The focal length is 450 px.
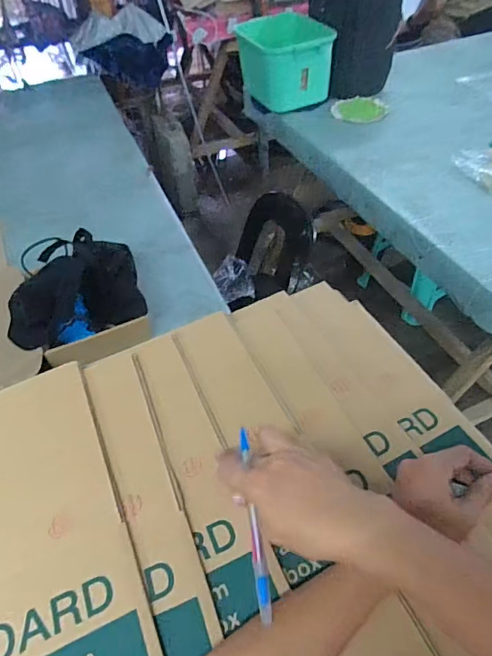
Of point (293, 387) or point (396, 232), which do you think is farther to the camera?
point (396, 232)

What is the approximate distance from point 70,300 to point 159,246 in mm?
441

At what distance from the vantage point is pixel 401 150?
4.610 feet

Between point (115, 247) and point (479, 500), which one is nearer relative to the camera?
point (479, 500)

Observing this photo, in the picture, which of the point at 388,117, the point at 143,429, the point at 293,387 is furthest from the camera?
the point at 388,117

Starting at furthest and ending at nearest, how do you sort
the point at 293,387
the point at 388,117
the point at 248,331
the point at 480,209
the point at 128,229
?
the point at 388,117 → the point at 128,229 → the point at 480,209 → the point at 248,331 → the point at 293,387

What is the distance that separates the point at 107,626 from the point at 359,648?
21.9 centimetres

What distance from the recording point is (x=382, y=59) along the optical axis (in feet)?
5.22

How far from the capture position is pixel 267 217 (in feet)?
5.03

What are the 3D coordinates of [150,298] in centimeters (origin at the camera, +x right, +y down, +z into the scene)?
(-24.7, -7.7, 116.3)

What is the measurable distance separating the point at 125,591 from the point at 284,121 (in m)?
1.54

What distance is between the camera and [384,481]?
466 mm

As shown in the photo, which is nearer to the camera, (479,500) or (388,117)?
(479,500)

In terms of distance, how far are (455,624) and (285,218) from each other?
4.359 feet

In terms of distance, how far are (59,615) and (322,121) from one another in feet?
5.17

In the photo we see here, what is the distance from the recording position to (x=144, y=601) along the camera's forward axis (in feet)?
1.24

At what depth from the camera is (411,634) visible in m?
0.39

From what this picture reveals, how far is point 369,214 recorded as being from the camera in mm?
1307

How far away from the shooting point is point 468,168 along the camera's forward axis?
1253 millimetres

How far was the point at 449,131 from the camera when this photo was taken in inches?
59.08

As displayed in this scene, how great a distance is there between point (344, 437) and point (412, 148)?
122.5 centimetres

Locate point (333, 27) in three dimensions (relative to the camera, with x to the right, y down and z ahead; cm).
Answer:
(30.3, -103.9, 155.0)

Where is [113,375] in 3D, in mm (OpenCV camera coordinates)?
(-158, 57, 534)
